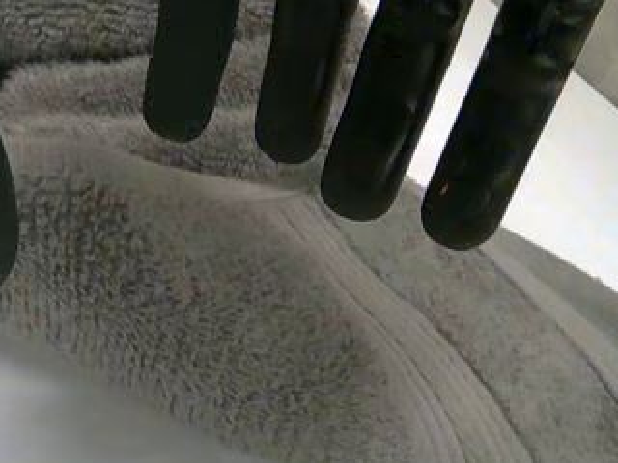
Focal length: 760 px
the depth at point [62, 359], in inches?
7.7 in.
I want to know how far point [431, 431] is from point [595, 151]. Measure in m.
0.370 m.
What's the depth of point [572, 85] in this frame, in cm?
64.2 cm.
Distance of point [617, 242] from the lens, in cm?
46.2 cm.
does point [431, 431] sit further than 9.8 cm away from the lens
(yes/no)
Yes.
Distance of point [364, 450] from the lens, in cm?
22.7 cm.
